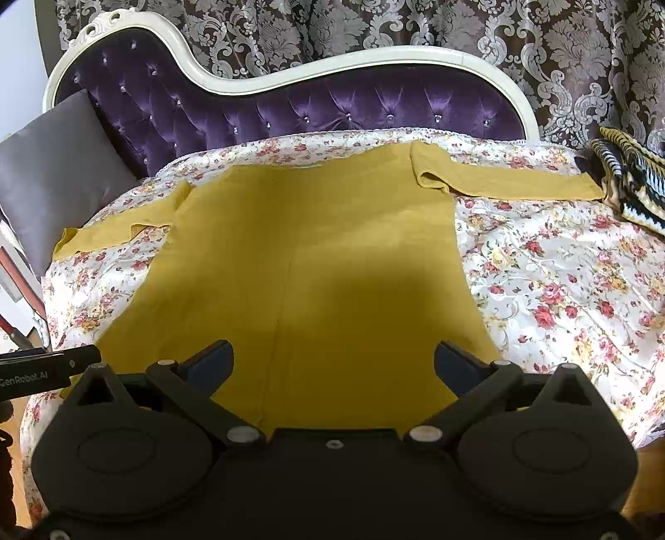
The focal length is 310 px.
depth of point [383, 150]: 52.3 cm
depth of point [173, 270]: 36.0 cm
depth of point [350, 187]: 44.4 cm
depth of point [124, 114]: 64.3 cm
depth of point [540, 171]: 45.0 cm
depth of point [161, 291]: 33.0 cm
